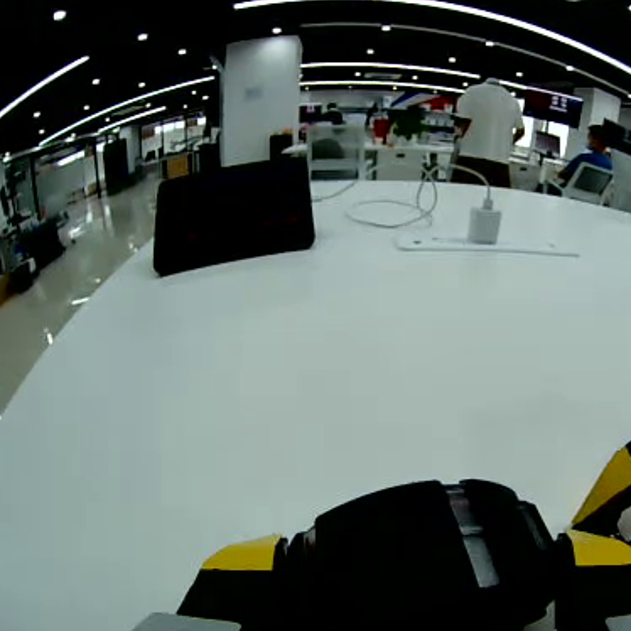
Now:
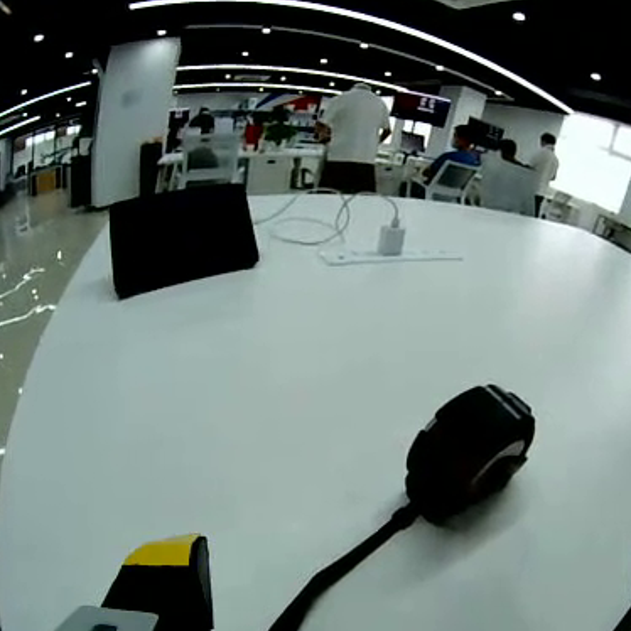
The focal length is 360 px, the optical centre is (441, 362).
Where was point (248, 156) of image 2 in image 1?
[377, 148]
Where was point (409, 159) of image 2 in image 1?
[545, 161]
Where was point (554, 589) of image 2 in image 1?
out of view
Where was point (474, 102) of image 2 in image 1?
[609, 105]
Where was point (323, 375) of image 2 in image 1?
[317, 382]
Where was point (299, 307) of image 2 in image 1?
[337, 294]
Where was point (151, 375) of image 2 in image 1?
[144, 355]
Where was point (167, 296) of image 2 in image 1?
[206, 273]
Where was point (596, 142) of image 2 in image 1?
out of view
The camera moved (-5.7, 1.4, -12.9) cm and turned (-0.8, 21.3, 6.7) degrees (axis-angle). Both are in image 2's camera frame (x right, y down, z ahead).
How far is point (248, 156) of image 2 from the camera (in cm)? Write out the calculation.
Same point in image 1: (377, 148)
Lens distortion: too large to triangulate
Depth ≈ 235.7 cm
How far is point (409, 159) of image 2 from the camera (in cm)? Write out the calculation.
Same point in image 1: (545, 161)
Lens distortion: too large to triangulate
Depth ≈ 317.3 cm
